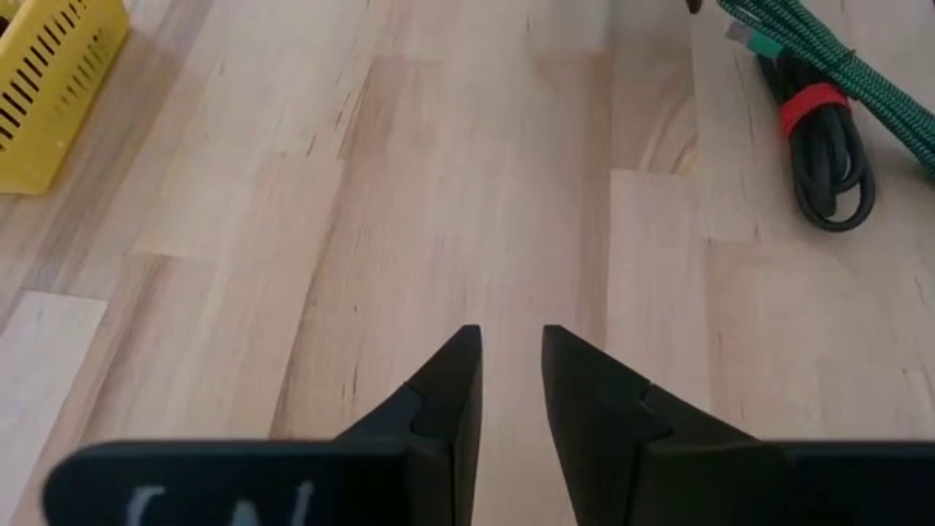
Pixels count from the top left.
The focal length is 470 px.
Tell me whether the jaws would still fall short of the yellow basket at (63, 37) once pushed 7.7 centimetres along their axis.
1) No
2) Yes
2)
How far apart sideways are the gripper tips and the yellow basket, and in what direction?
1) left: 21.6 centimetres
2) right: 21.6 centimetres
1)
Find how much the yellow basket is above or below the end effector axis, per the wrist camera.
1) down: 8.4 centimetres
2) up: 8.4 centimetres
2)
